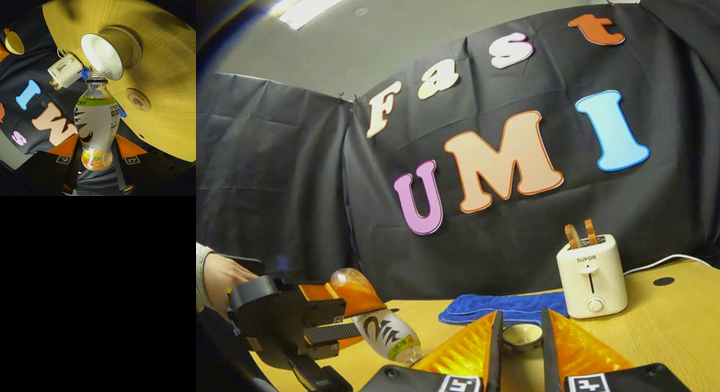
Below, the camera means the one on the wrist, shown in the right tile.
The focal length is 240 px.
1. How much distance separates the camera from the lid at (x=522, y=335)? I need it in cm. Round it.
Approx. 11cm
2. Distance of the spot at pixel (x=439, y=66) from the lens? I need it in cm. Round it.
Approx. 121cm
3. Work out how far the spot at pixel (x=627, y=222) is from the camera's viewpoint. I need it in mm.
Approx. 534mm
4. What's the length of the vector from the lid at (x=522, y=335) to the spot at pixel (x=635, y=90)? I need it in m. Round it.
Approx. 0.87m
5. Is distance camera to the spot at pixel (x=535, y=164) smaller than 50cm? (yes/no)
No
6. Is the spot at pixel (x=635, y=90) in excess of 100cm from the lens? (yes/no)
No
